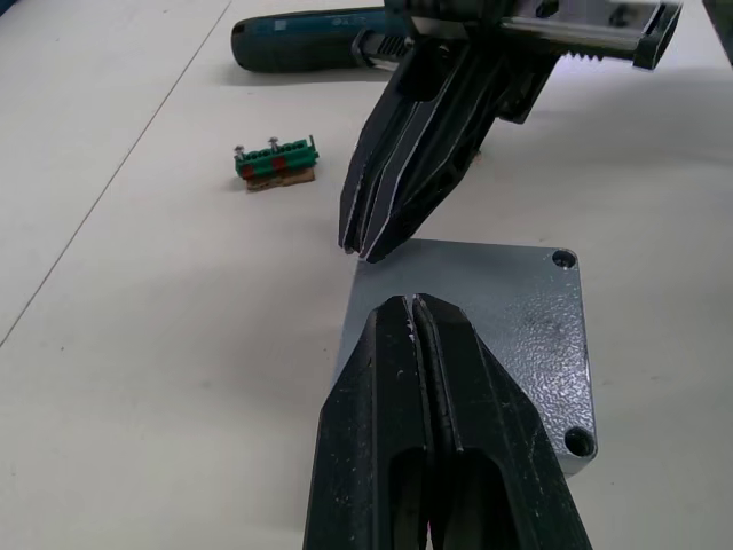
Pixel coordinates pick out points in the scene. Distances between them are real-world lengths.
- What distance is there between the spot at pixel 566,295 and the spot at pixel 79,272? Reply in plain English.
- The spot at pixel 566,295 and the spot at pixel 79,272 are 0.248 m apart.
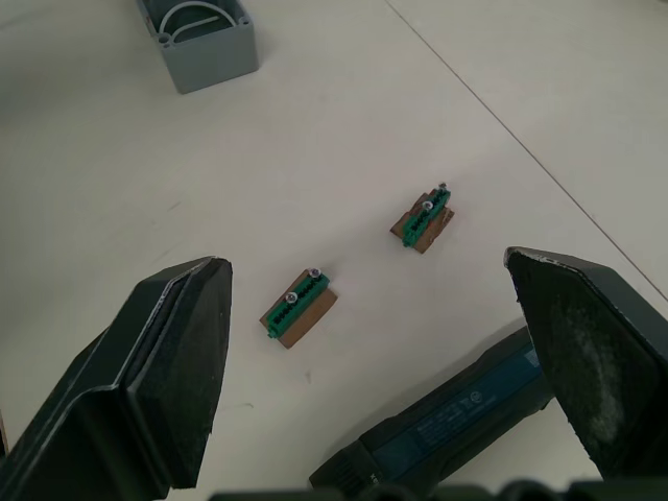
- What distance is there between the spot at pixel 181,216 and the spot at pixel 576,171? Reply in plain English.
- The spot at pixel 181,216 and the spot at pixel 576,171 are 0.289 m apart.
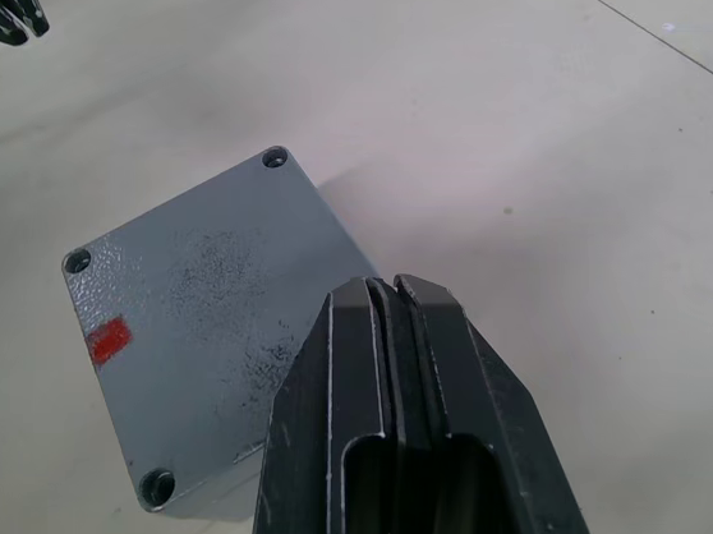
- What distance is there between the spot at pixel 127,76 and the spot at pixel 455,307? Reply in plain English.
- The spot at pixel 127,76 and the spot at pixel 455,307 are 0.248 m apart.
